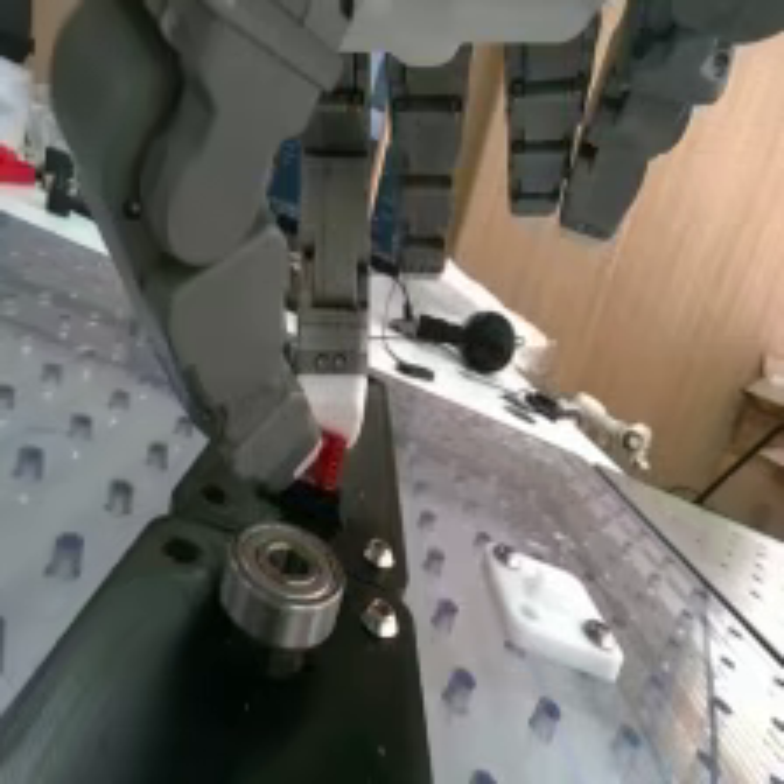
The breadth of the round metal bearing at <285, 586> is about 2.2 cm.
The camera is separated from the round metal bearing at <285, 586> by 9.0 cm.
